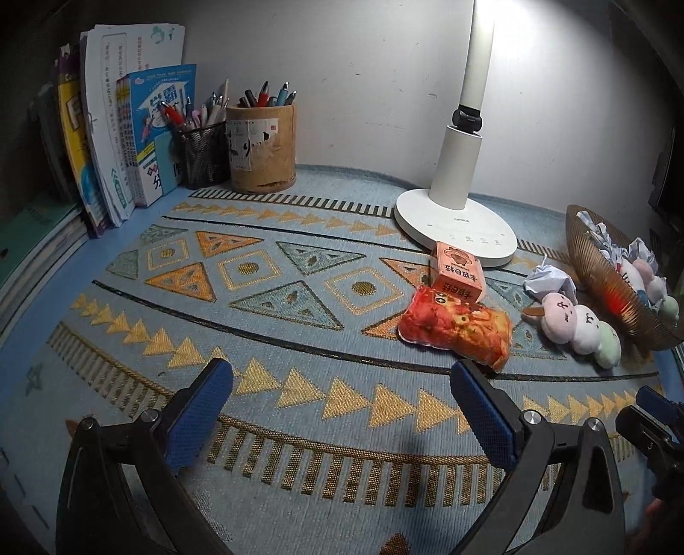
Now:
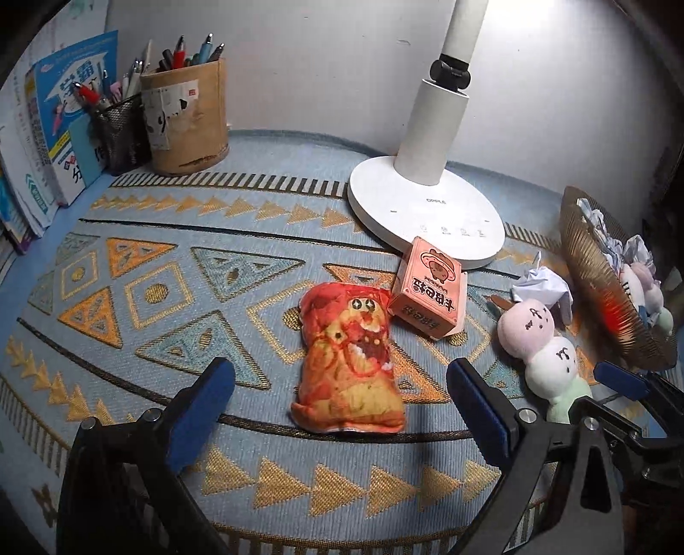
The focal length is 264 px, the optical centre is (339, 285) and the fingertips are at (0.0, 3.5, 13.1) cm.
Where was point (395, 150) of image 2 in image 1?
[428, 185]
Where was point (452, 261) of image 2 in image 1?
[468, 254]
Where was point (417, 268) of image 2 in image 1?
[443, 259]
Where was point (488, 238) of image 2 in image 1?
[503, 245]
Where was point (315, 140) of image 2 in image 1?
[365, 176]
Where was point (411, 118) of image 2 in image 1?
[440, 158]
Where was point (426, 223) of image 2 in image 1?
[453, 234]
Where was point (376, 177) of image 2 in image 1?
[415, 201]
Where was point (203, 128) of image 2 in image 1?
[279, 158]
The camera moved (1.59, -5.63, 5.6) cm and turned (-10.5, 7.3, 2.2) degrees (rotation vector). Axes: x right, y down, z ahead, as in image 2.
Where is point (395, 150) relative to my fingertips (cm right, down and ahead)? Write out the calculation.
Match in image 1: (428, 185)
Lens distortion: too large to triangulate
Depth ≈ 29.1 cm
Right of the camera ≈ 6.9 cm
Down from the camera ≈ -16.7 cm
From the fingertips = (right, down, depth) - fingertips = (6.9, -16.7, 29.1) - (0.0, 3.5, 13.1) = (6.9, -20.2, 16.0) cm
Between the fingers? no
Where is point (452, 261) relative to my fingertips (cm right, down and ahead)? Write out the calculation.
Match in image 1: (468, 254)
Lens distortion: small
Without the rotation = (468, 254) rotated by (10.5, -7.3, -2.2) degrees = (431, 202)
Shift in y = 202 - 261 = -59 px
Pixels from centre = 202 - 285 = -83 px
Depth = (focal length · move down - pixels from centre · move ahead) / shift = (264 · (-5.63) - (-83) · 5.6) / (-59) = (-1486.32 - (-464.8)) / (-59) = -1021.52 / (-59) = 17.3 cm
Right of the camera ≈ 8.0 cm
Down from the camera ≈ -1.7 cm
From the fingertips = (right, down, depth) - fingertips = (8.0, -1.7, 17.3) - (0.0, 3.5, 13.1) = (8.0, -5.2, 4.2) cm
Between the fingers? no
